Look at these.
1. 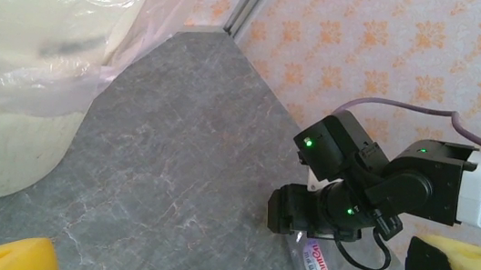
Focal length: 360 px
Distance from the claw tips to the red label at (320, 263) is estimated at 0.434 m.
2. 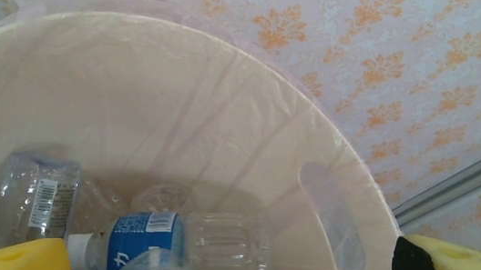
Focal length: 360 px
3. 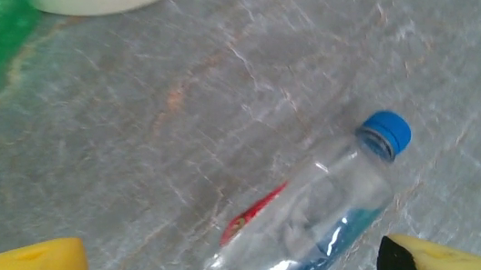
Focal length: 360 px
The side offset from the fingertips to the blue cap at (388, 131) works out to 0.102 m right.
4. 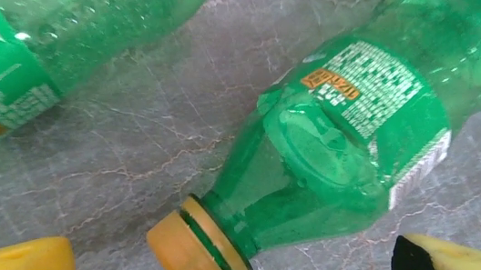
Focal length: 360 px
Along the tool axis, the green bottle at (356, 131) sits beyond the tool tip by 0.022 m.
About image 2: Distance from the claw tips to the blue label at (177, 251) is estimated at 0.175 m.
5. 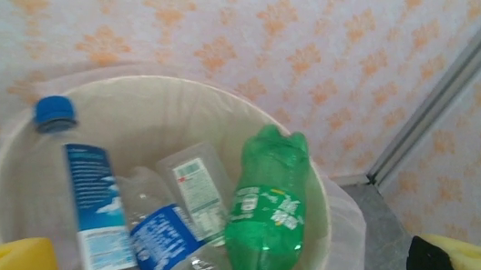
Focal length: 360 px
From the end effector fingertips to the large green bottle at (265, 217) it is 0.175 m.
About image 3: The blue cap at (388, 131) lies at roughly 0.228 m from the camera.
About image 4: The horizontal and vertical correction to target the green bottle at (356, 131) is 0.036 m right and 0.025 m up.
